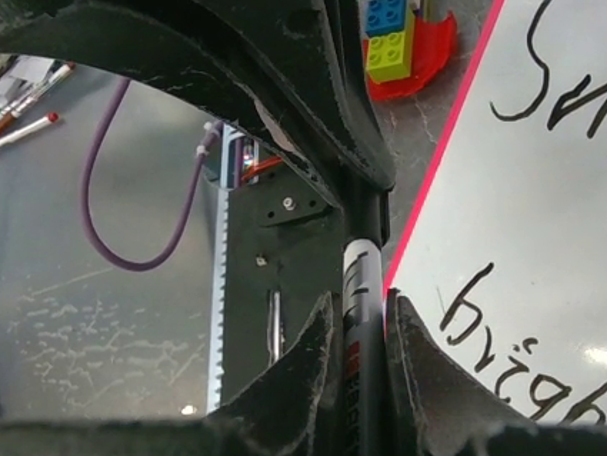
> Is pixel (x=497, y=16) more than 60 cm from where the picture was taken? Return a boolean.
False
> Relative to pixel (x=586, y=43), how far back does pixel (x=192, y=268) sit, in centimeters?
31.0
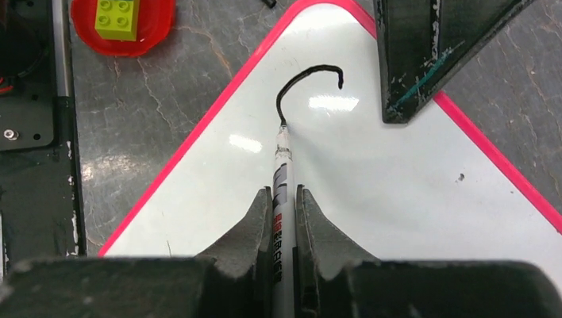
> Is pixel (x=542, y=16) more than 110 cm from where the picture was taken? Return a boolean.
False
